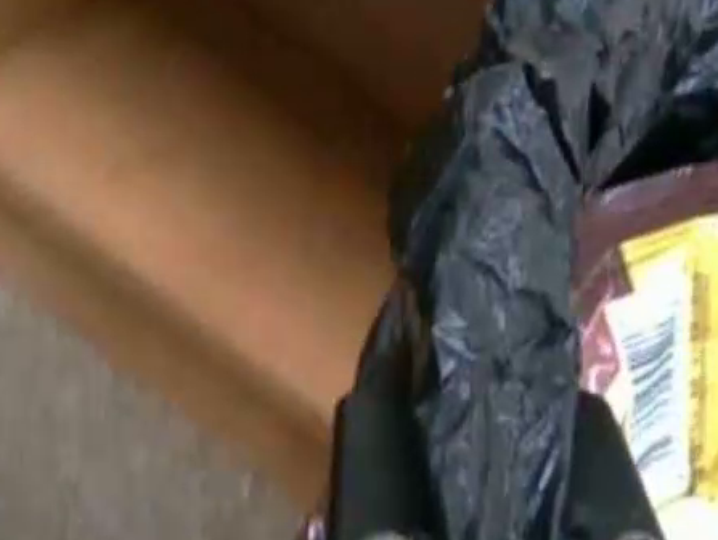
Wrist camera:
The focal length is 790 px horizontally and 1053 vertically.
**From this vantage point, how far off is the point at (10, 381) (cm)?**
Around 41.7 cm.

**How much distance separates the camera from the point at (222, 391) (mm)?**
About 440 mm from the camera.

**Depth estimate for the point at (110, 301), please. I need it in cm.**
I'd estimate 44.3 cm.

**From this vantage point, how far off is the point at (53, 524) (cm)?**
38.3 cm from the camera.

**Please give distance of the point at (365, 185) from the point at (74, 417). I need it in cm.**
About 23.6 cm, straight-line.

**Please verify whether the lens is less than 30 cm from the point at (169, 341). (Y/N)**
N

